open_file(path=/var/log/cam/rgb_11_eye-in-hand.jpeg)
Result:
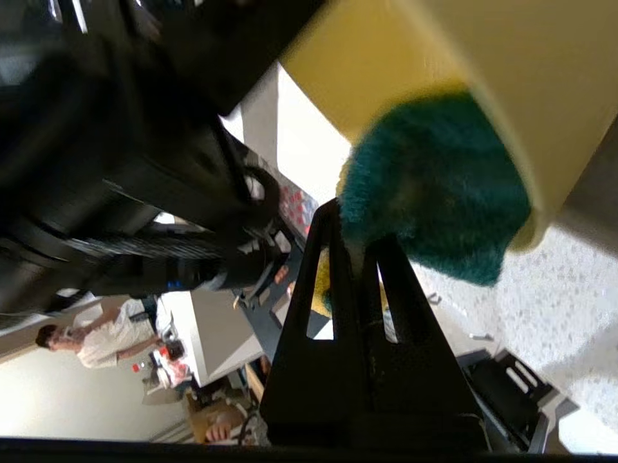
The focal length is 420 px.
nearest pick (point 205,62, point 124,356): Point 205,62.
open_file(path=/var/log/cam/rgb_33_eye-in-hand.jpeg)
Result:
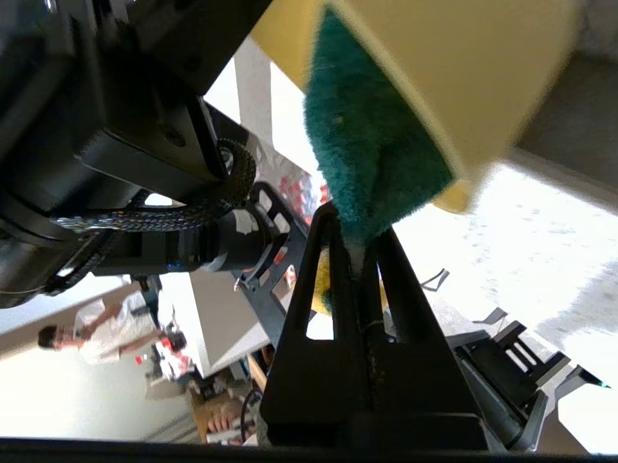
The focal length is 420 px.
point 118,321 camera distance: 3.0 m.
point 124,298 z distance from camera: 3.2 m.
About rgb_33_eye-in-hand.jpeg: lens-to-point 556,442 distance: 1.0 m.
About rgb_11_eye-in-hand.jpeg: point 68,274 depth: 0.2 m.
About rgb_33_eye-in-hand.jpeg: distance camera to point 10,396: 2.9 m.
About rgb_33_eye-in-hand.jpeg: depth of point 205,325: 1.5 m.
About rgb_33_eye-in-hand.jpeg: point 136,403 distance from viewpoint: 3.4 m.
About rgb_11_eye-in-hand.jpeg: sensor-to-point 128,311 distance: 3.0 m.
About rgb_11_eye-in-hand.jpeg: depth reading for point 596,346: 0.2 m.
